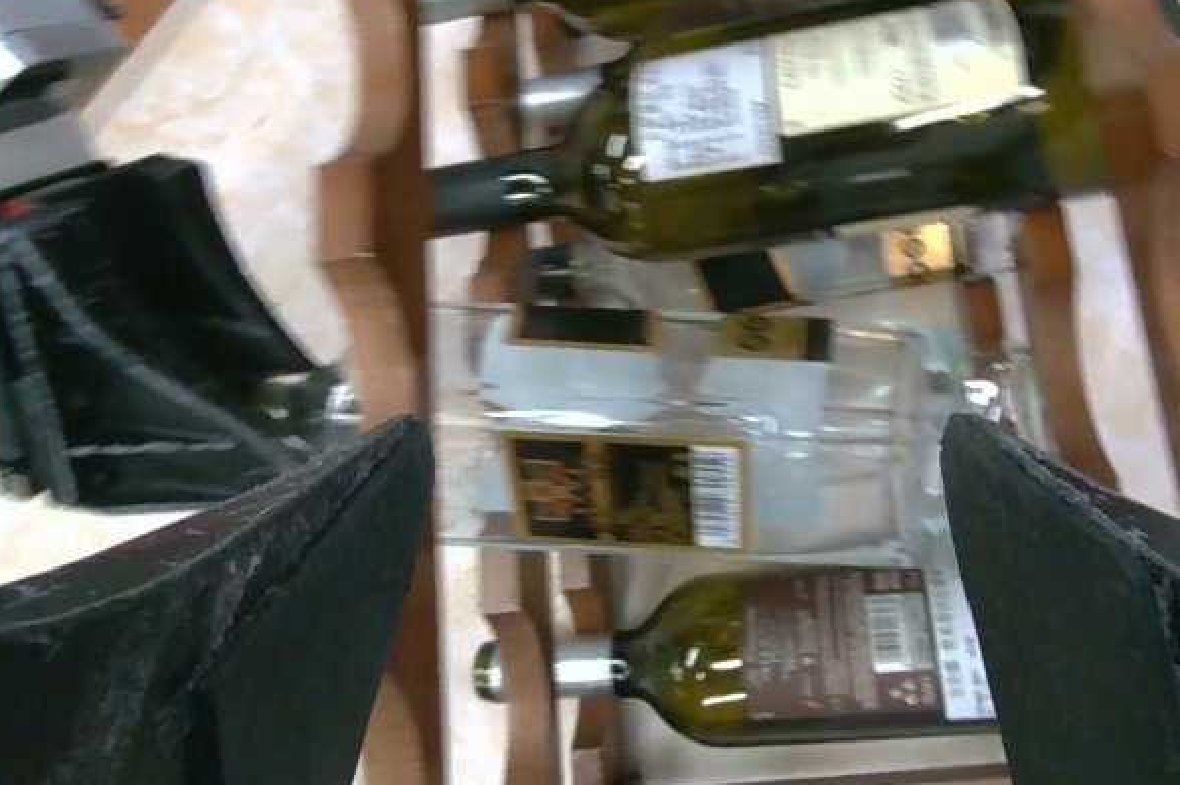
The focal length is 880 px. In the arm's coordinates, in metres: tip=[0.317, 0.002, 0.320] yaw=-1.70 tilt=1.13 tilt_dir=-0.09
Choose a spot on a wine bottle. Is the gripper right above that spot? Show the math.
Wine bottle: pixel (701, 431)
Spot straight below the gripper: (720, 477)
Offset right in the image ≈ -0.005 m
Offset up in the image ≈ 0.013 m
Image right, in the arm's axes = (cos(yaw), sin(yaw)) = (cos(-1.70), sin(-1.70)) = (-0.129, -0.992)
Image up, in the arm's axes = (-sin(yaw), cos(yaw)) = (0.992, -0.129)
Move = offset right × image right + offset up × image up = -0.005 × (-0.129, -0.992) + 0.013 × (0.992, -0.129) = (0.014, 0.003) m
Target = tip + move = (0.317, 0.002) + (0.014, 0.003) = (0.331, 0.005) m
Length of the move = √(0.014² + 0.003²) = 0.014 m
Lined up (within 0.02 m)? 0.014 < 0.02, so yes
